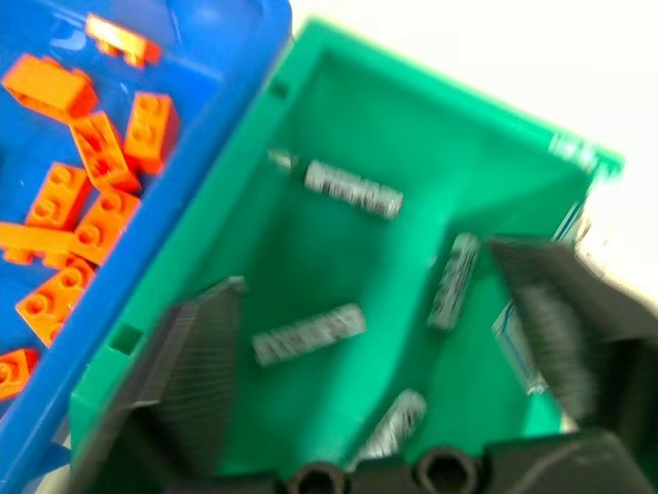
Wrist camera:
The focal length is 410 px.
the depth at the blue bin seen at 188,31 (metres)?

0.20 m

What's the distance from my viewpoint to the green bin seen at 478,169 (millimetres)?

167 mm

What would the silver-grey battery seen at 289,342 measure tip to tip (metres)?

0.05 m

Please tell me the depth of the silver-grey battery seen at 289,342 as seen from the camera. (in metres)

0.18 m

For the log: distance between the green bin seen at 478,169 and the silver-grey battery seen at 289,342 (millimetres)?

110 mm

